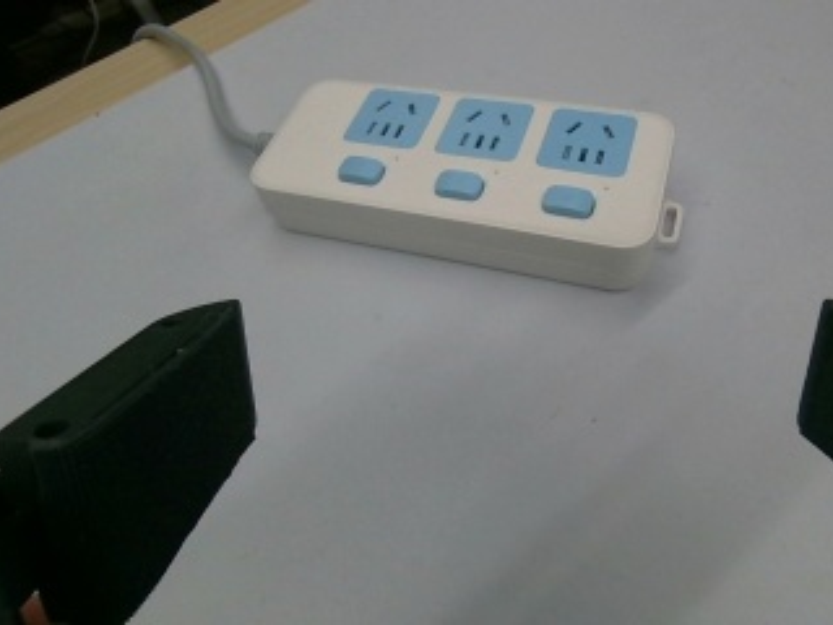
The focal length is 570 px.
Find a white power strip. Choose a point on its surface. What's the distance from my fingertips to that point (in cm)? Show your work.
Where the fingertips would meet: pixel (532, 350), depth: about 11.4 cm
White power strip: pixel (501, 183), depth: about 21.4 cm
Ahead = object depth - fingertip depth = 21.4 - 11.4 = 10.0 cm
Right of the fingertips: about -0.3 cm
Down from the fingertips: about -5.6 cm
Total distance = sqrt(ahead^2 + right^2 + down^2) = sqrt(10.0^2 + (-0.3)^2 + (-5.6)^2) = 11.5 cm
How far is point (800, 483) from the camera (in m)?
0.174
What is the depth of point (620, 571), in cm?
16.7
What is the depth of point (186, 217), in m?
0.265
